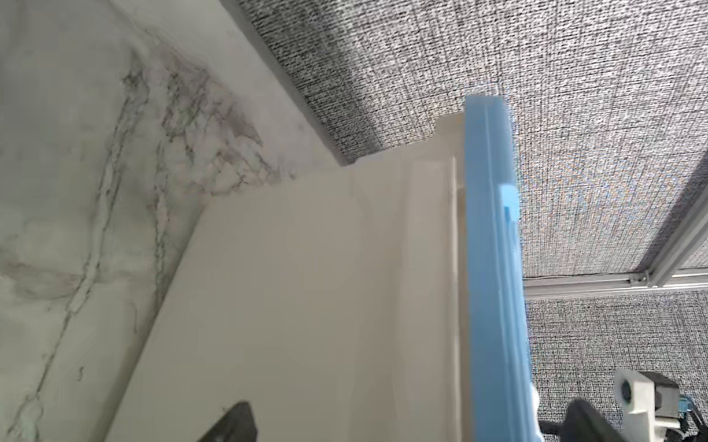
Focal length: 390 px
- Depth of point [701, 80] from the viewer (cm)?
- Around 34.3 cm.
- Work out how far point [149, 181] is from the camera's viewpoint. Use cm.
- Around 21.8 cm.
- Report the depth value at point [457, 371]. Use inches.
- Around 4.9 in.
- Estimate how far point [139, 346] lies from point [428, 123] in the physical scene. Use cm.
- Around 35.2 cm.
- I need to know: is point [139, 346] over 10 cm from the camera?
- Yes.
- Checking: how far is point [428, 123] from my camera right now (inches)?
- Around 17.8 in.
